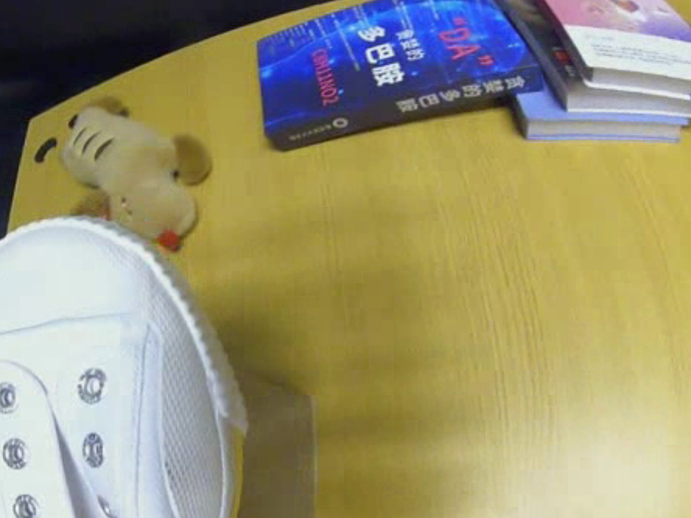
Q: How far away does the wooden table at (575, 395) sit from the point where this was shot? Report lengths in cm.
A: 34.4cm.
Q: How far off is the white shoe at (84, 395) from whoever took this picture? Report lengths in cm.
A: 10.6cm.
Q: Distance of the surface at (615, 363) from camera < 60cm?
A: Yes.
Q: How far away does the surface at (140, 492) sit from the point where this was shot? Report lengths in cm.
A: 9.9cm.
Q: Which sits further from the lens, the surface at (357, 162) or the surface at (539, 73)?
A: The surface at (357, 162).
Q: I need to know if the surface at (570, 213) is closer than 30cm to the camera.
A: No.
